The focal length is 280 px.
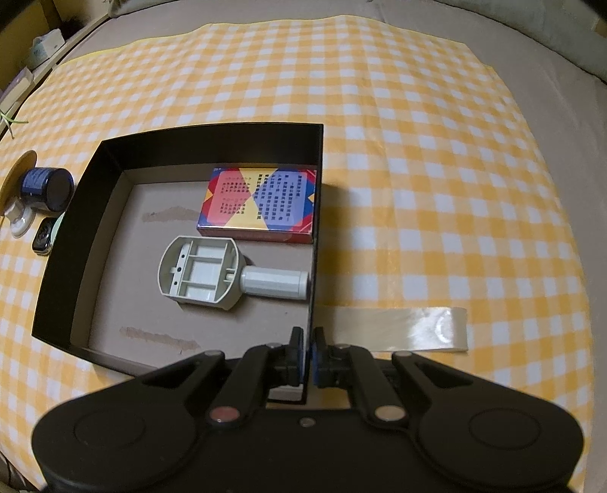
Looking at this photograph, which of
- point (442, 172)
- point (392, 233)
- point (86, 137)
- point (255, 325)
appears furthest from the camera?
point (86, 137)

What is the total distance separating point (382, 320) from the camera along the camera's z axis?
19.2 centimetres

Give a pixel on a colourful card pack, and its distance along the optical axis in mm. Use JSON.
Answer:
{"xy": [260, 203], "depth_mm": 207}

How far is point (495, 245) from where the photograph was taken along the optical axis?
218 millimetres

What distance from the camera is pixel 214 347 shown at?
0.188m

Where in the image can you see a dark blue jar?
(47,188)

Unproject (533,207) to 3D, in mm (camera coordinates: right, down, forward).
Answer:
(244, -61, 235)

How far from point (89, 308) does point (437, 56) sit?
1.867ft

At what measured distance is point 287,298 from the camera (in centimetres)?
19.9

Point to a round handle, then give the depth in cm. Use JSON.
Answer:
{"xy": [212, 275], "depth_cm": 19.3}

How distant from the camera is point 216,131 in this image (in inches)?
7.36

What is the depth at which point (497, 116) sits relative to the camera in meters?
0.289

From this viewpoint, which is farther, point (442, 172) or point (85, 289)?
point (442, 172)

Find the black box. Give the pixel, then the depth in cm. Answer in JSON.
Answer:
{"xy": [76, 242], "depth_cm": 17.1}

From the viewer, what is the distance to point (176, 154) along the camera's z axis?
208mm

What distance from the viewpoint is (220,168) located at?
222mm

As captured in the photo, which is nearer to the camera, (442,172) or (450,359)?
(450,359)

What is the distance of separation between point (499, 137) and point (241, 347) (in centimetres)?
36.9

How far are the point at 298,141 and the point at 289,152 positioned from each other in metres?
0.013

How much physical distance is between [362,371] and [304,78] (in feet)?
1.127

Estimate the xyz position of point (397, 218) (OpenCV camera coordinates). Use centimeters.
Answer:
(7.2, -3.7, 22.5)
